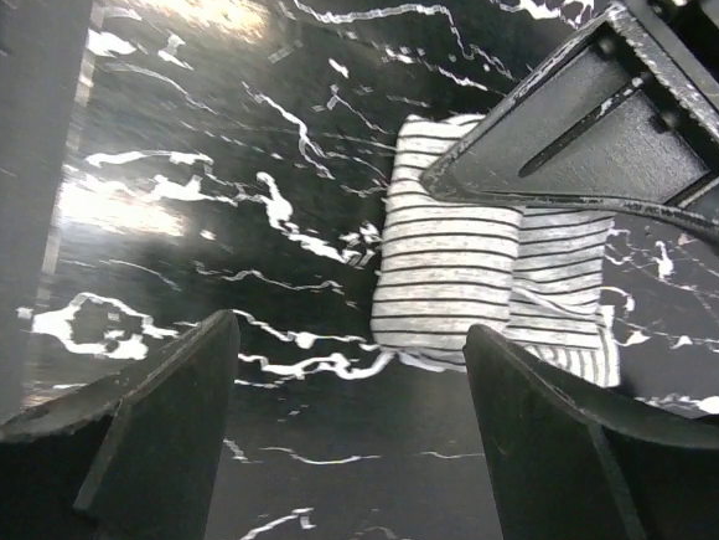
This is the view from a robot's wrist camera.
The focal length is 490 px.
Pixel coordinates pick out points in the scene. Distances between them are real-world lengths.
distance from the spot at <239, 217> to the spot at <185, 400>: 10.2cm
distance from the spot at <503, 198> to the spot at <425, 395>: 10.3cm
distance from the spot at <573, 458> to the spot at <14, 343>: 19.2cm
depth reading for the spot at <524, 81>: 15.9cm
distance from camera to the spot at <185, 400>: 10.6cm
